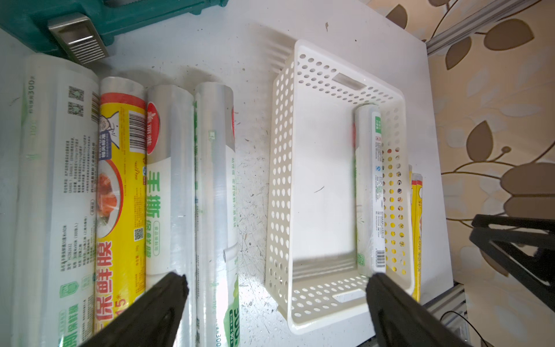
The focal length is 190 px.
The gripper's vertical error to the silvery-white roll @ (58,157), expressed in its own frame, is 2.6 cm up.
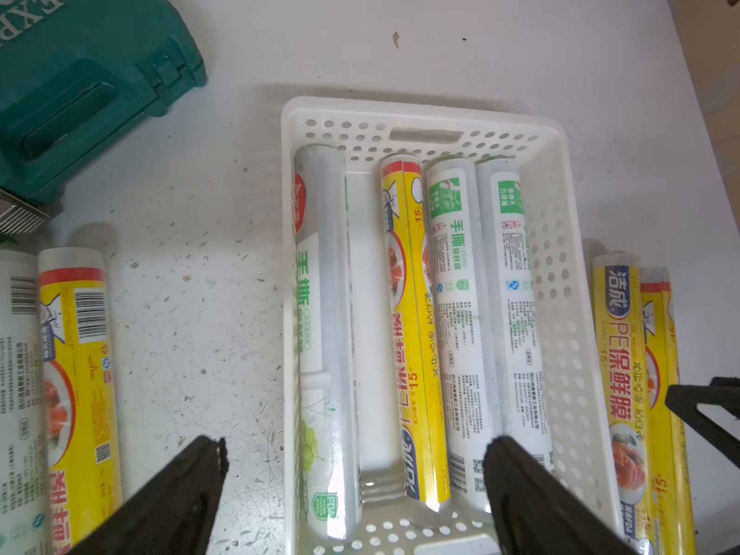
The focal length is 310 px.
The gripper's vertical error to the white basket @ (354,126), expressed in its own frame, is 7.6 cm up.
